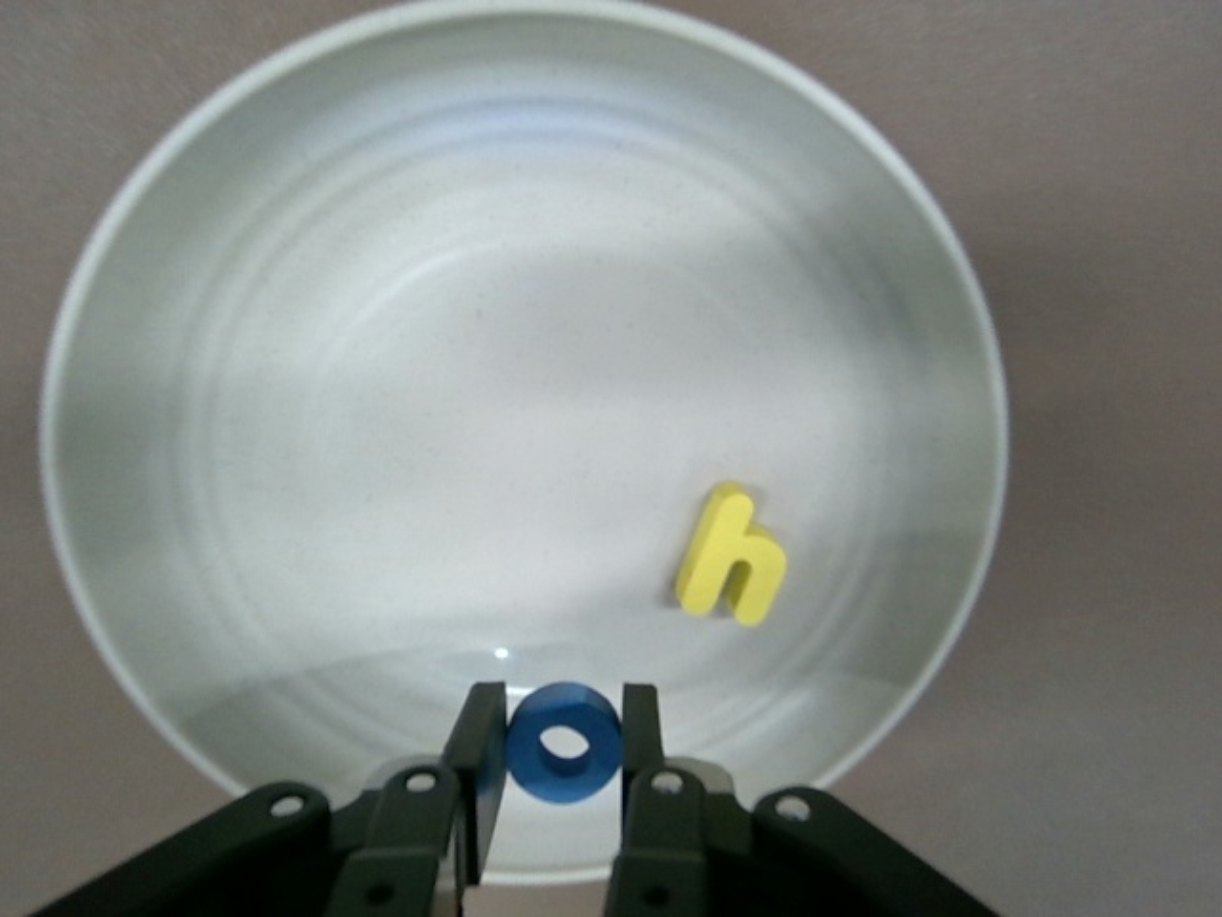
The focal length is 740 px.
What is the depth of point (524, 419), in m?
0.169
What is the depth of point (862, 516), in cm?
17.9
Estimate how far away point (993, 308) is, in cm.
17.3
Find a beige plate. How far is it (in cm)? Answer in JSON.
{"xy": [382, 381], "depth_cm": 16.3}
